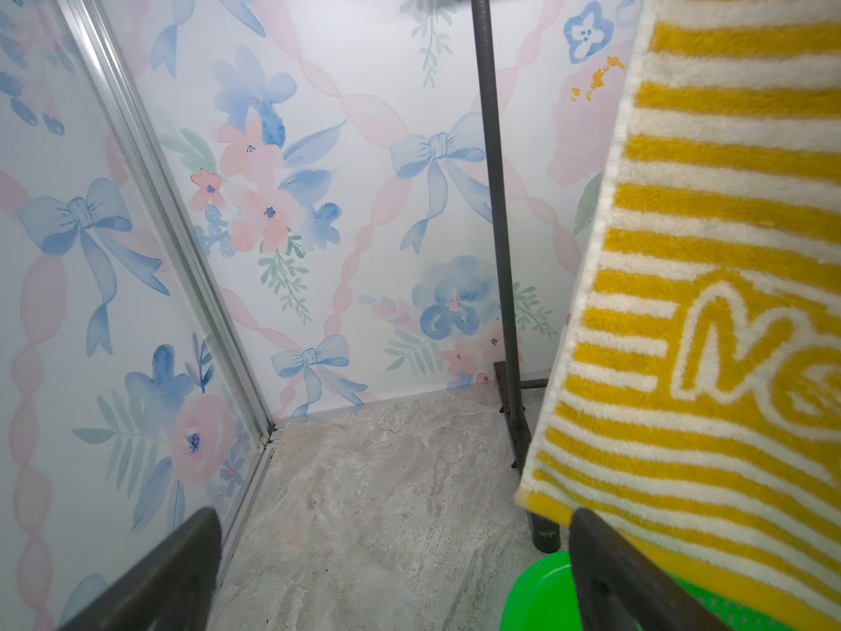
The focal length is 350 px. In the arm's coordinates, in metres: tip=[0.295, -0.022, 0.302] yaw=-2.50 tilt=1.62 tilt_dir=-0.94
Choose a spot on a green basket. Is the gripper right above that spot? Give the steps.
Green basket: pixel (540, 608)
Spot straight below the gripper: below the image
Gap right in the image ≈ 0.060 m
Gap up in the image ≈ 0.085 m
Image right, in the arm's axes = (cos(yaw), sin(yaw)) = (cos(-2.50), sin(-2.50)) = (-0.801, -0.598)
Image up, in the arm's axes = (-sin(yaw), cos(yaw)) = (0.598, -0.801)
Move = gap right × image right + gap up × image up = 0.060 × (-0.801, -0.598) + 0.085 × (0.598, -0.801) = (0.003, -0.104) m
Goal = tip + move = (0.295, -0.022) + (0.003, -0.104) = (0.298, -0.126) m
Distance to move = √(0.003² + (-0.104)²) = 0.104 m
Lined up (within 0.02 m)? 0.104 ≥ 0.02, so no
